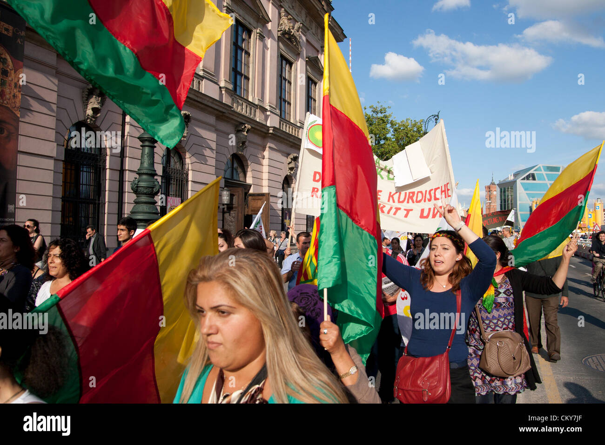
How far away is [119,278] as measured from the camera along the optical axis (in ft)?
6.36

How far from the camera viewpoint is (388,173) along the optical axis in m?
5.35

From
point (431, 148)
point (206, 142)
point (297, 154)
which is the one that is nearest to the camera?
point (431, 148)

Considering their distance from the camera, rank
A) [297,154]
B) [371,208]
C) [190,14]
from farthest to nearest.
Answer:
[297,154] > [190,14] > [371,208]

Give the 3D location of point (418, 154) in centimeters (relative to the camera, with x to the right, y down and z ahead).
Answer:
(143, -84, 512)

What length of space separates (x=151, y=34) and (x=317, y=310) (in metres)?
2.23

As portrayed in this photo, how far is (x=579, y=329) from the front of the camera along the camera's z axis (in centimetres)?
790

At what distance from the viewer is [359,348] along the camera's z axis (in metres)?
2.56

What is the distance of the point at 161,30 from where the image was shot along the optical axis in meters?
2.98

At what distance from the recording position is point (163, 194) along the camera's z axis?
1451 cm

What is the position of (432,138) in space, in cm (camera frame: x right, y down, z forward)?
(161, -104, 513)

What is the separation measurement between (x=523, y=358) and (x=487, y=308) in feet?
1.48

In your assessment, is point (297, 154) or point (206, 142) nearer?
point (206, 142)

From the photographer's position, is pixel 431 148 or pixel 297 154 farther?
pixel 297 154

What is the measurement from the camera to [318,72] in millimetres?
26328

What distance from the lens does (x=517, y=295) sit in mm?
3535

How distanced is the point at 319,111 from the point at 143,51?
22.9m

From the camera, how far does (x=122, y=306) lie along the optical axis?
194cm

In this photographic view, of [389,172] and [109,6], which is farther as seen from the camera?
[389,172]

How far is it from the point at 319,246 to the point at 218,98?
16.3 meters

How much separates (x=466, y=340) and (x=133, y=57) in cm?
322

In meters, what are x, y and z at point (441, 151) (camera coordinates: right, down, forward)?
(1.66, -0.84, 4.95)

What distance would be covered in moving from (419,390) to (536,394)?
2.97m
